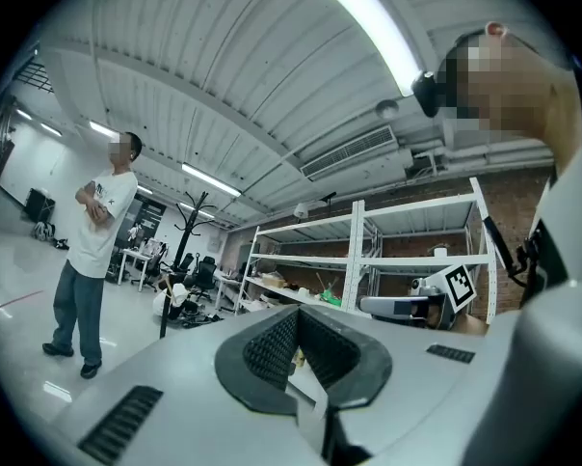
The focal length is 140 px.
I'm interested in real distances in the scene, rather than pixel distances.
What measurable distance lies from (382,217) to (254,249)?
7.419 ft

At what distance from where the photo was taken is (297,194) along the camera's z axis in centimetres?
307.9

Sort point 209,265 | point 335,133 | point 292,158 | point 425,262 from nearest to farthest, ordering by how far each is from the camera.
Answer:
point 425,262 < point 335,133 < point 292,158 < point 209,265

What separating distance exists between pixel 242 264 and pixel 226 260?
2.58m

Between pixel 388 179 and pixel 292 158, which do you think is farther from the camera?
pixel 292 158

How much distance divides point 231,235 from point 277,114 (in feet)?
17.84

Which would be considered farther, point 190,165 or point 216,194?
point 216,194

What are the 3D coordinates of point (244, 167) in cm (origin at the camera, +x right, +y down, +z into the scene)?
(-88.3, -124.1, 255.5)

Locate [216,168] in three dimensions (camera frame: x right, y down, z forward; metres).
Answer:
(-1.565, -1.359, 2.728)

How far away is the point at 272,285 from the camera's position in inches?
73.04

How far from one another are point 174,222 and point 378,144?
696.8 centimetres

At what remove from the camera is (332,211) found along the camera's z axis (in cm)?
241.5

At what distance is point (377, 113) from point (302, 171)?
4.201ft

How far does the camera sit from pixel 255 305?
2127 millimetres

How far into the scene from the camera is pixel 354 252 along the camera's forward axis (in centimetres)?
116.5

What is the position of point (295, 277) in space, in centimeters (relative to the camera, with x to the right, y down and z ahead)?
(7.5, 78.5, 249.5)

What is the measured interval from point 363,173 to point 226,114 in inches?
71.55

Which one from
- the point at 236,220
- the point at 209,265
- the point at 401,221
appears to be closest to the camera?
the point at 401,221

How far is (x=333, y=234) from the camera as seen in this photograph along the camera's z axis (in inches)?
77.84

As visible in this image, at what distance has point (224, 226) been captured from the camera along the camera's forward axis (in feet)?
19.94

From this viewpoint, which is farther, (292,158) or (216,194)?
(216,194)

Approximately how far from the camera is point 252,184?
3.08m

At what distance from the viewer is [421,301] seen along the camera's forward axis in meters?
0.15
